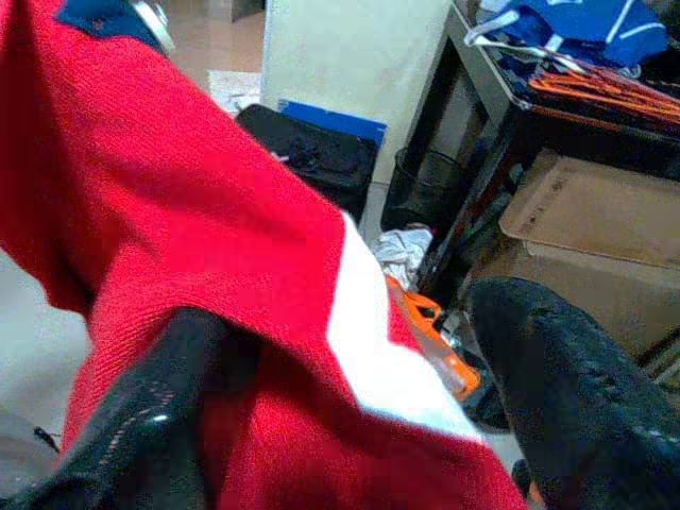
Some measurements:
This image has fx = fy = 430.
Prompt: is the surface at (421, 281) behind the surface at (122, 114) depth-wise
True or false?
Response: true

Prompt: whether the surface at (199, 338) is farther from the viewer than the surface at (458, 326)
True or false?
Response: false

Prompt: For my depth test, please say which of the surface at (469, 21) and the surface at (106, 62) is the farther object. Answer in a sentence.
Response: Between the surface at (469, 21) and the surface at (106, 62), the more distant from the lens is the surface at (469, 21).

Prompt: Depth estimate for the surface at (434, 391), please. Answer in a sentence.
Response: The surface at (434, 391) is at a depth of 86 millimeters.

